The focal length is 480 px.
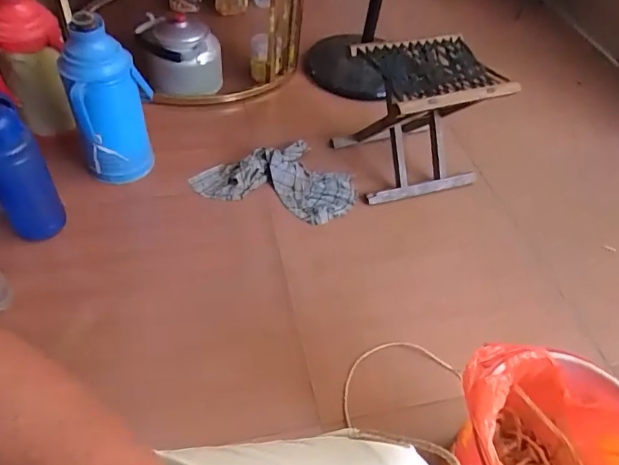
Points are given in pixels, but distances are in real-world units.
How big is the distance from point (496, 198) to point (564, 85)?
0.658 meters

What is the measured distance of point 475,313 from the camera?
106.3cm

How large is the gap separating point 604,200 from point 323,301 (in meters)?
0.823

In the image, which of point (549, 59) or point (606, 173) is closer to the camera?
point (606, 173)

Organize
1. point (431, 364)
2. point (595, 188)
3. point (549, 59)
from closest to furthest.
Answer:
point (431, 364) < point (595, 188) < point (549, 59)

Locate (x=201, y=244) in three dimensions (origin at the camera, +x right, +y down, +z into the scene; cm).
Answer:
(-25.2, 2.8, 111.6)

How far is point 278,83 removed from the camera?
148.5cm

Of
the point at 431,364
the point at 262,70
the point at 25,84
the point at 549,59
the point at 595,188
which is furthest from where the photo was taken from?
the point at 549,59

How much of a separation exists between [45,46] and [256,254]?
621 mm

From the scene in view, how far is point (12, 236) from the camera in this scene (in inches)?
39.66

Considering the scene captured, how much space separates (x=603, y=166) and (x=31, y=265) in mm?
1560

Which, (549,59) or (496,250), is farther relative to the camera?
(549,59)

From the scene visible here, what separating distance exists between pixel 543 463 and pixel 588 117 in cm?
123.1

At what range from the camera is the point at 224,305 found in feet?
3.440

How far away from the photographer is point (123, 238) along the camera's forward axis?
110.9cm

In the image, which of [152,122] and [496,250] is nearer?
[496,250]

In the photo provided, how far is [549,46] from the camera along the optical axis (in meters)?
1.705

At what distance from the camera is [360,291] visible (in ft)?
3.482

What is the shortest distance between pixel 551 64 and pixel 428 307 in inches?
43.46

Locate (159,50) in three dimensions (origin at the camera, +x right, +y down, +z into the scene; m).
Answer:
(-0.396, -0.478, 1.250)

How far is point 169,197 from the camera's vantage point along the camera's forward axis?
3.776ft

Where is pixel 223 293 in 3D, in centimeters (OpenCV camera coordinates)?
(-19.1, 13.5, 107.0)

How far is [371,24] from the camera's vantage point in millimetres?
1496
